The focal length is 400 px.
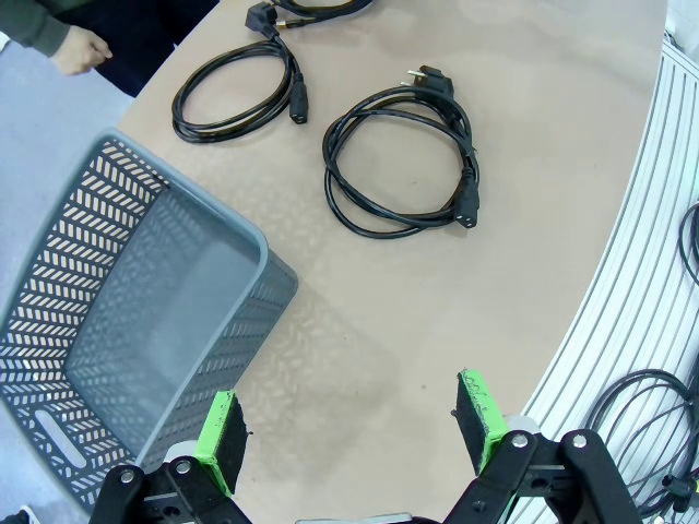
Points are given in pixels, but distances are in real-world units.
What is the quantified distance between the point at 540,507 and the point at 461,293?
36.7 centimetres

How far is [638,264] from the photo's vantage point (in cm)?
47.2

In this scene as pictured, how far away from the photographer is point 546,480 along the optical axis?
8.4cm

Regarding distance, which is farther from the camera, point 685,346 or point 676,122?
point 676,122

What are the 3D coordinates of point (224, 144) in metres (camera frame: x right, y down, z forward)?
(-0.142, -0.140, 0.421)

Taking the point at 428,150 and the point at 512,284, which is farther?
the point at 428,150

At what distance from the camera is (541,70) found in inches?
15.29

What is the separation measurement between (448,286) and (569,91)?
0.914 ft

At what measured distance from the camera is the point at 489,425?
9.8cm

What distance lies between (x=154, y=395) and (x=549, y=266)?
1.416 feet

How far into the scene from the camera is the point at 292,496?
1.141 feet

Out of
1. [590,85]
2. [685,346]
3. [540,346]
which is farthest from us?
[685,346]

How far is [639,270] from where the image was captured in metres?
0.471

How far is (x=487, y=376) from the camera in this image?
34.6 centimetres

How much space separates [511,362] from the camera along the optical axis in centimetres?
34.5

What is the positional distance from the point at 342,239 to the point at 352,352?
0.108 meters

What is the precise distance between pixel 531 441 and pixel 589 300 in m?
0.480

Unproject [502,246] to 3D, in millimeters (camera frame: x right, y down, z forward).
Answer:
(149, -21, 364)

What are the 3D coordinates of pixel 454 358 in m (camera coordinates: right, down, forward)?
(0.098, 0.085, 0.353)

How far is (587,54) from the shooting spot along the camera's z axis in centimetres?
38.5

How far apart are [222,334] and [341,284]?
0.147 meters

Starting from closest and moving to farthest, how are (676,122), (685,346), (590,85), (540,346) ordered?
(540,346) < (590,85) < (685,346) < (676,122)

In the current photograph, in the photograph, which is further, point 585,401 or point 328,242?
point 585,401
